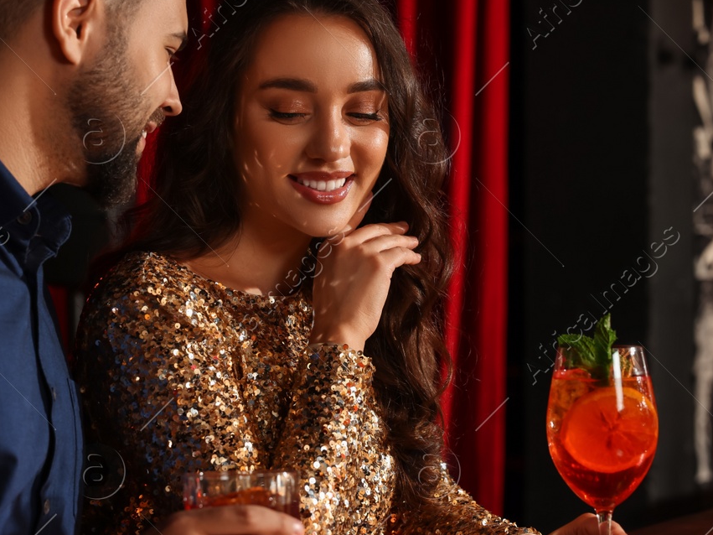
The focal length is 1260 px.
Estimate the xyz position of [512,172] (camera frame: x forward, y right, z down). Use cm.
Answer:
(385, 47, -29)

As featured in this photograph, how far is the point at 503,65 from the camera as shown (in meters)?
3.71

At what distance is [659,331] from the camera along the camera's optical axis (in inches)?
143

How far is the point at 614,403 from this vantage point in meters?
1.33

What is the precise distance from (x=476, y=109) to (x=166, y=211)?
189 centimetres

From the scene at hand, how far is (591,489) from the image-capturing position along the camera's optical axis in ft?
4.43

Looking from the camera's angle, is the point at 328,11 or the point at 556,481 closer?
the point at 328,11

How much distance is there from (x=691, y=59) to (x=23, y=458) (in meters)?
2.95

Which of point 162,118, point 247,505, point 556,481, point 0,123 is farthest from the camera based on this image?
point 556,481

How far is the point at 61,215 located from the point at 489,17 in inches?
93.8

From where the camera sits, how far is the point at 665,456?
3727mm

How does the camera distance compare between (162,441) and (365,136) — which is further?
(365,136)

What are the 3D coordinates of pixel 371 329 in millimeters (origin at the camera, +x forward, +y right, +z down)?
(1809, 21, 88)

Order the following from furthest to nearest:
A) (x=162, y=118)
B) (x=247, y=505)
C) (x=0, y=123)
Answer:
(x=162, y=118)
(x=0, y=123)
(x=247, y=505)

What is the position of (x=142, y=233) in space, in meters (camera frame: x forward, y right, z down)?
(1.99, -0.34, -0.05)

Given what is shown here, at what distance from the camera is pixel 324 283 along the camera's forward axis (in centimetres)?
186

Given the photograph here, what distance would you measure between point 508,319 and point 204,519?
2728mm

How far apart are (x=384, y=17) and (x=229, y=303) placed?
1.74ft

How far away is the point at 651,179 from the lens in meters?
3.59

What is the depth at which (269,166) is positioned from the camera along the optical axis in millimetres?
1901

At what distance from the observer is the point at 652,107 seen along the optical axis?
3.60 m

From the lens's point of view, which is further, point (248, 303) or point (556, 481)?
point (556, 481)

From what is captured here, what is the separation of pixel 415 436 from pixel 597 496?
2.08 feet
